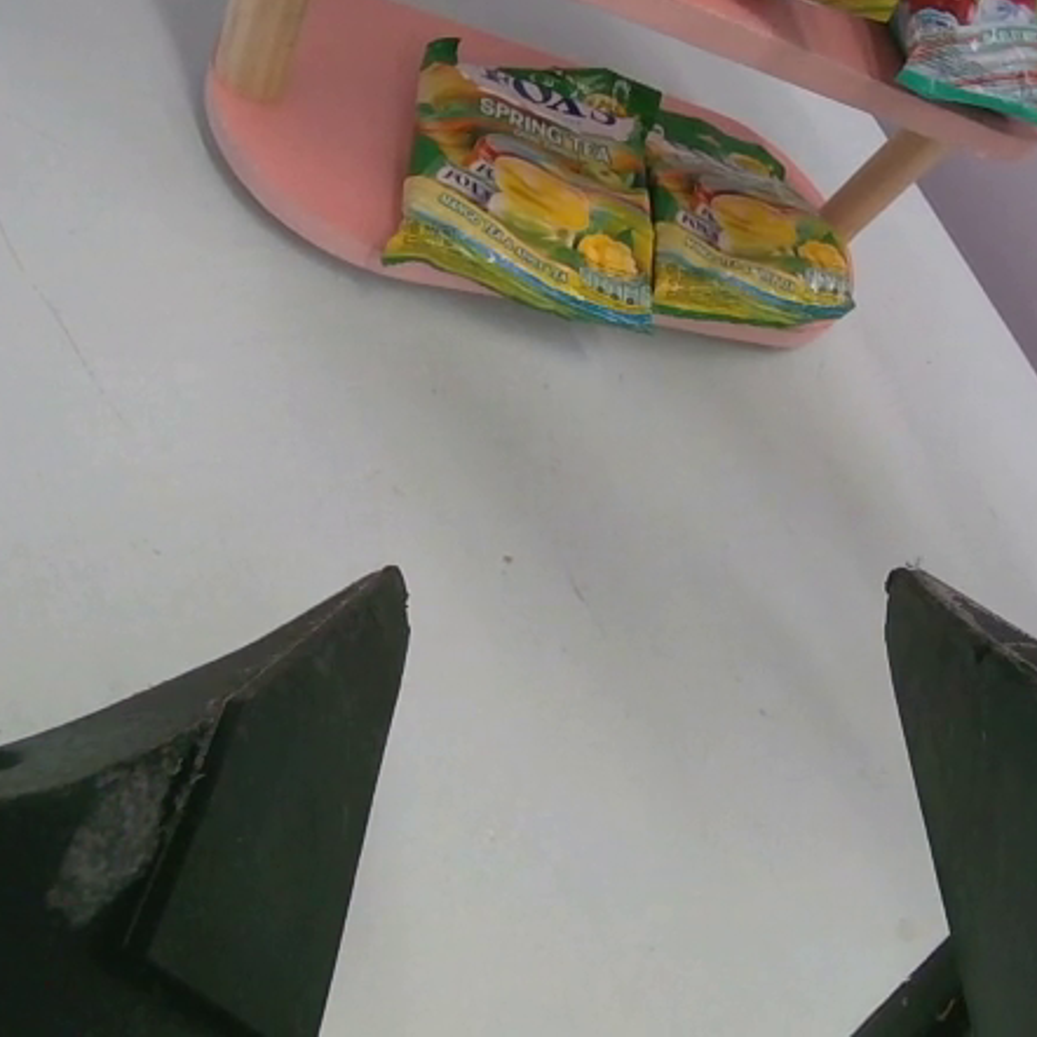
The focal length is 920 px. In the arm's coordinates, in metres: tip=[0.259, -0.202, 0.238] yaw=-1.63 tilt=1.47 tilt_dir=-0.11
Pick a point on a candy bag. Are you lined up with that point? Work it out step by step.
Candy bag: pixel (998, 29)
Going straight down, the gripper lands at: (311, 844)
Error right in the image ≈ 0.170 m
Error up in the image ≈ 0.303 m
Image right, in the arm's axes = (cos(yaw), sin(yaw)) = (cos(-1.63), sin(-1.63)) = (-0.059, -0.998)
Image up, in the arm's axes = (-sin(yaw), cos(yaw)) = (0.998, -0.059)
Move = error right · image right + error up · image up = 0.170 · (-0.059, -0.998) + 0.303 · (0.998, -0.059) = (0.292, -0.188) m
Target = tip + move = (0.259, -0.202) + (0.292, -0.188) = (0.551, -0.390) m
Length of the move = √(0.292² + (-0.188)²) = 0.347 m
Lined up (within 0.02 m)? 0.347 ≥ 0.02, so no
